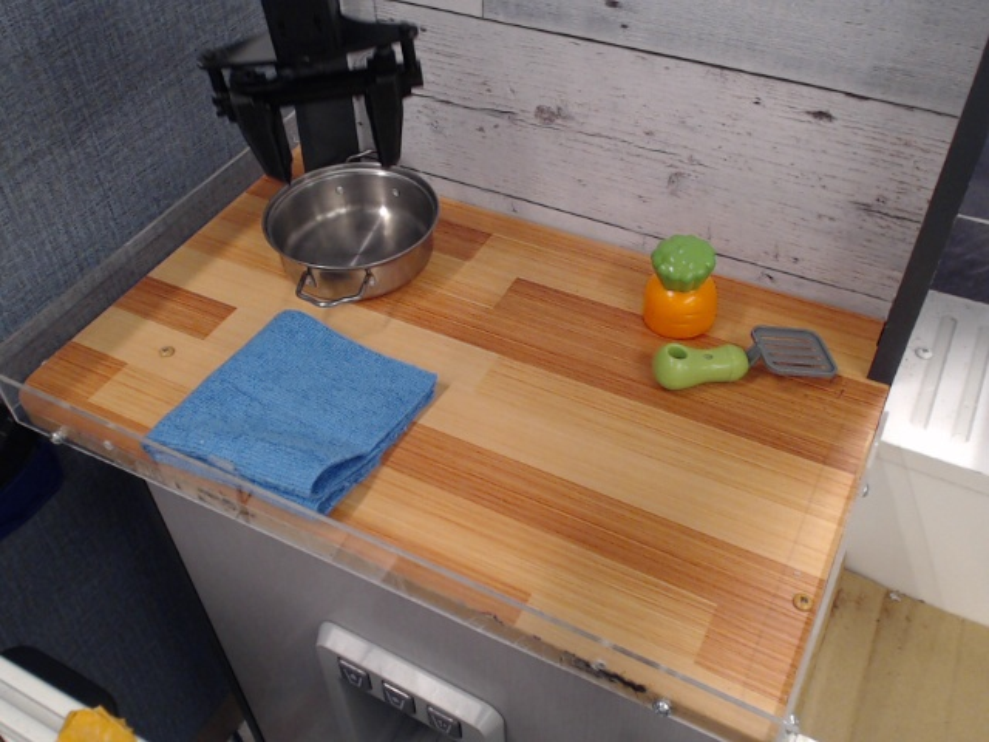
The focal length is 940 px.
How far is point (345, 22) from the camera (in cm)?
44.9
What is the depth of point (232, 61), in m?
0.434
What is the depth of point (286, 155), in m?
0.487
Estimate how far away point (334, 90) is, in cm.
45.1
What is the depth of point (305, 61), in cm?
42.9
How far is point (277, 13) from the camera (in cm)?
41.3
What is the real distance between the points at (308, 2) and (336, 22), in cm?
3.3
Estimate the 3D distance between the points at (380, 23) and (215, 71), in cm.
8.1
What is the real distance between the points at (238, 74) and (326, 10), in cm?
5.9
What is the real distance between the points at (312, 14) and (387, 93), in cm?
4.9
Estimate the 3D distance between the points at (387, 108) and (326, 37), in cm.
4.4
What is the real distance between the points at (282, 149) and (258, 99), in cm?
3.7
